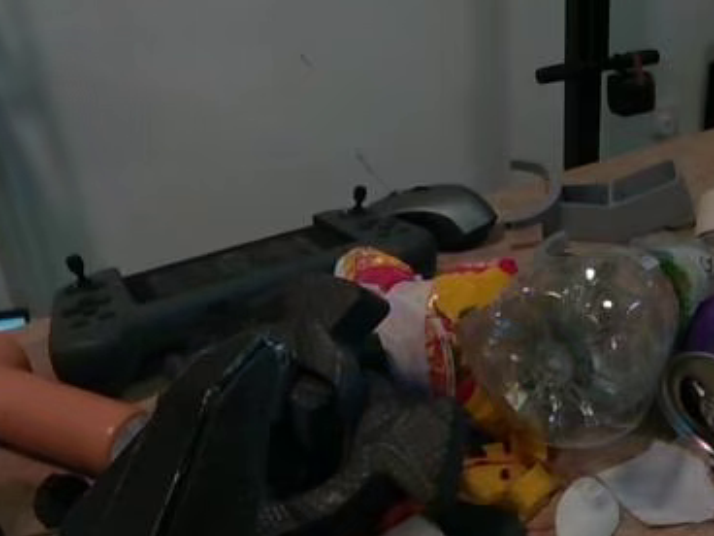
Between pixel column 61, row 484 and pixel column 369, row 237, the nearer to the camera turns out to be pixel column 61, row 484.
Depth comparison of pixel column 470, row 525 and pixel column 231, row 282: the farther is pixel column 231, row 282.
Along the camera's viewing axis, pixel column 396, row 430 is 24.5cm out.
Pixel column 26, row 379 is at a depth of 34.9cm.
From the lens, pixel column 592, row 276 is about 26.9cm away.
